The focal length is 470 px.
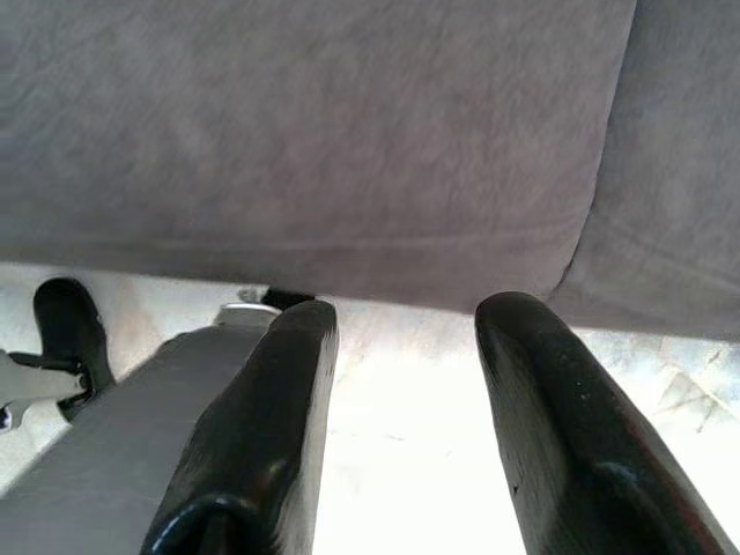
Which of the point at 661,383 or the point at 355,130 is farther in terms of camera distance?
the point at 661,383

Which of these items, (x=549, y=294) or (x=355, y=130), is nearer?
(x=355, y=130)

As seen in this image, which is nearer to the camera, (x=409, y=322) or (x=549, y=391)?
(x=549, y=391)

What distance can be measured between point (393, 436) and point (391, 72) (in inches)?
21.66

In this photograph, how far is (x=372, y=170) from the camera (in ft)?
0.67

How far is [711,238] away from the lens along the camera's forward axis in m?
0.23

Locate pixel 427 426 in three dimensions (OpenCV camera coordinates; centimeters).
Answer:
(8.0, 21.9, 63.9)

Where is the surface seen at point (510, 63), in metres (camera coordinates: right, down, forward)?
(0.058, -0.084, 0.190)

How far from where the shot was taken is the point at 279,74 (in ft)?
0.60

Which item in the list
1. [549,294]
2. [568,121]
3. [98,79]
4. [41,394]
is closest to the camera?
[98,79]

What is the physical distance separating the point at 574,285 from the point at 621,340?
0.46 meters

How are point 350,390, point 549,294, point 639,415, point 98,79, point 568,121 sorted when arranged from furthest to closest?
point 350,390 → point 549,294 → point 568,121 → point 98,79 → point 639,415

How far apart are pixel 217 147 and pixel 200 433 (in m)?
0.16

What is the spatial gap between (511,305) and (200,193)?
0.538 feet

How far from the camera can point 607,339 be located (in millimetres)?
644

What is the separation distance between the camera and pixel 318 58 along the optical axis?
18.0 centimetres

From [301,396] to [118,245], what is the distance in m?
0.21

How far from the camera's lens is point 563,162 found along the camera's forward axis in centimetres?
21.3

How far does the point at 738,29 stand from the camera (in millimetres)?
194

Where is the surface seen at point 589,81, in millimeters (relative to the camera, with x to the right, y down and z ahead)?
(95, -80, 201)

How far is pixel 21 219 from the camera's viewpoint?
0.23 meters

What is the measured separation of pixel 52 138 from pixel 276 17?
0.342 ft

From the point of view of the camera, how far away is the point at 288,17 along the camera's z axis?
174 millimetres
